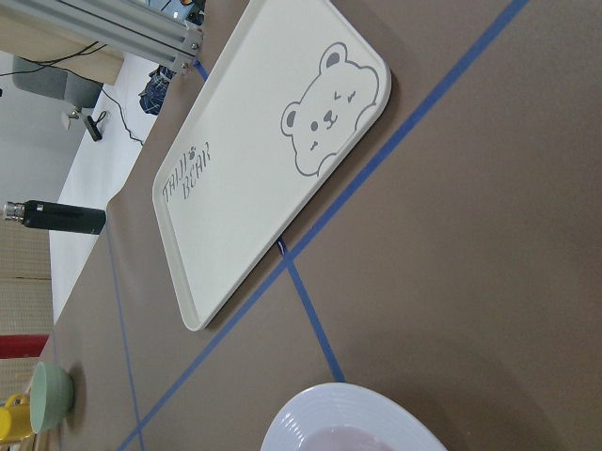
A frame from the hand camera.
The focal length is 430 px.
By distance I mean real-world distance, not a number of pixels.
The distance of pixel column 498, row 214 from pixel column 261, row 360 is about 27 centimetres.
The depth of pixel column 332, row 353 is 36 centimetres.
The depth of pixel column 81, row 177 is 140 centimetres.
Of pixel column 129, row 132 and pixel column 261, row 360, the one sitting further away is pixel column 129, row 132.
